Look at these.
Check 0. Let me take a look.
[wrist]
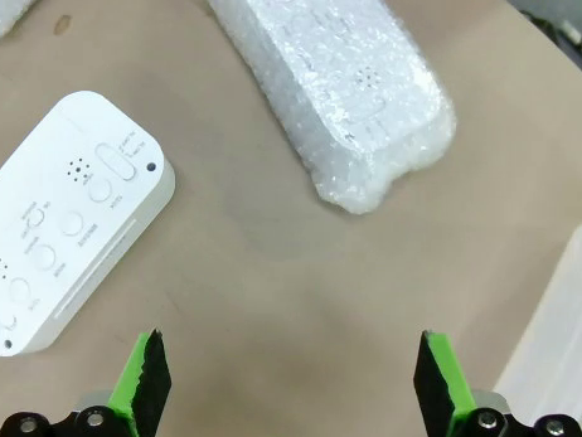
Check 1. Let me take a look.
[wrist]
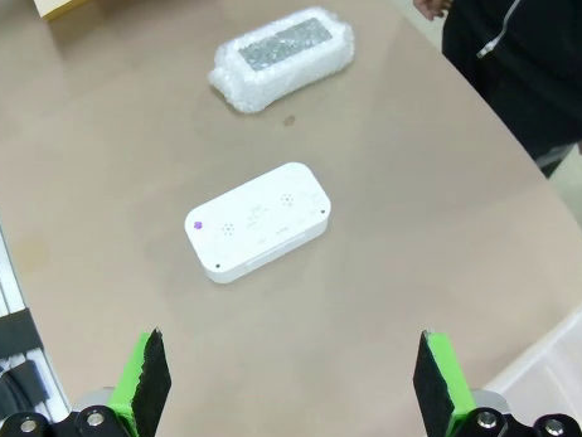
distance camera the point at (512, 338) about 44.4 centimetres
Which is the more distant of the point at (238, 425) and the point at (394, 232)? the point at (394, 232)
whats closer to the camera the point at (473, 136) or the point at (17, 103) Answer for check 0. the point at (17, 103)
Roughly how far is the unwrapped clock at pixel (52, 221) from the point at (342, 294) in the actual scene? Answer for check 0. about 16.1 centimetres
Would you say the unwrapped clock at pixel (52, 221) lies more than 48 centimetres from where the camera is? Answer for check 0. nope
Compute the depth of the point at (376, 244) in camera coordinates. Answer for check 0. about 26.8 centimetres
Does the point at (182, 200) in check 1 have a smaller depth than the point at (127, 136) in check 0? nope
